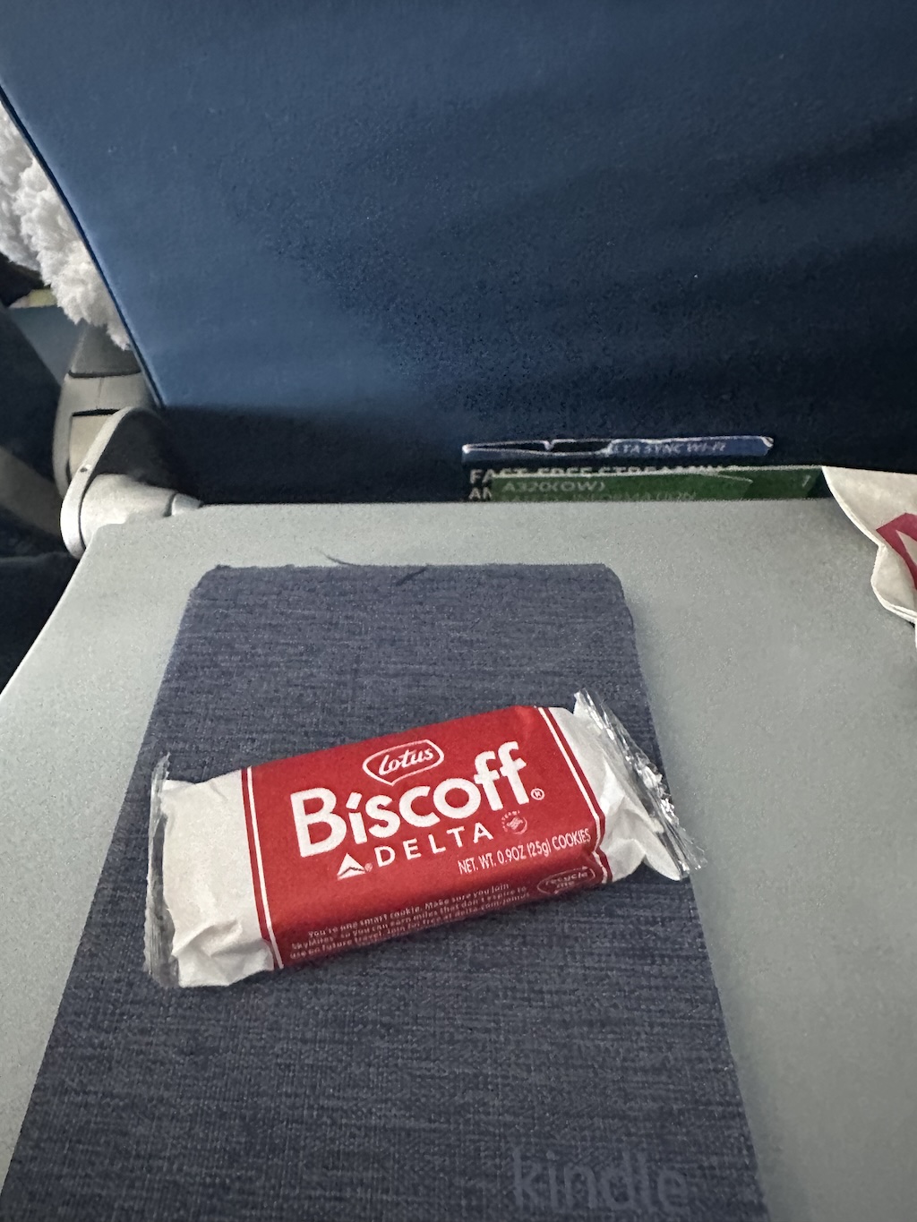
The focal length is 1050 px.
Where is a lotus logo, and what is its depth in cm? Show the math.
Pixel: (402, 760)
Endpoints: (364, 771), (441, 752)
Apparent size = √((441 - 364)² + (771 - 752)²) = 79 px
Physical size ≈ 1.7 cm
Depth = focal length × physical size / apparent size = 1050 × 1.7 / 79 = 22.6 cm
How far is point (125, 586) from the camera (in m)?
0.279
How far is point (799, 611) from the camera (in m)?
0.271
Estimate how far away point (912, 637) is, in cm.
26.5
